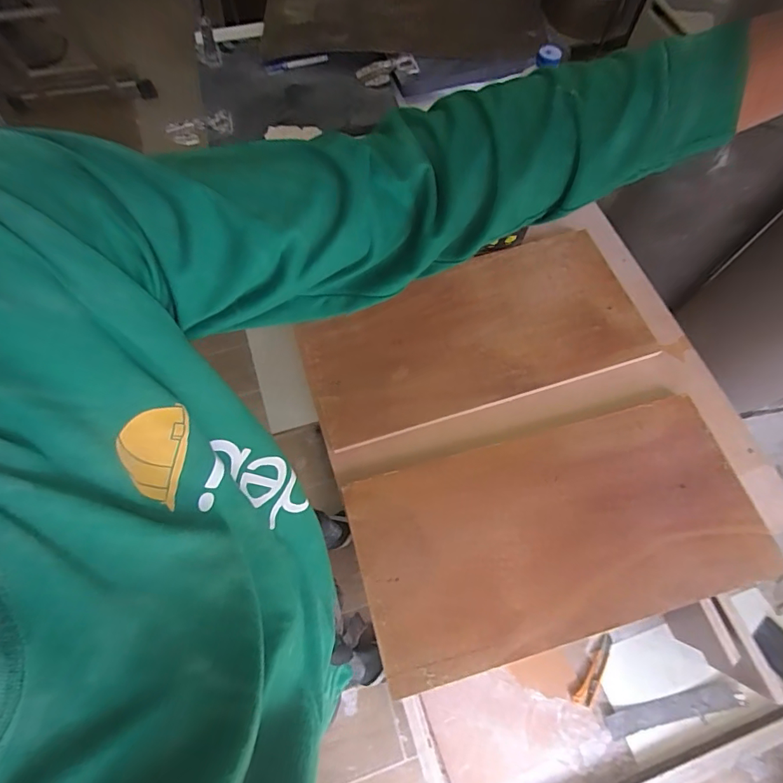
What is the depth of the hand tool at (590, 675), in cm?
101.3
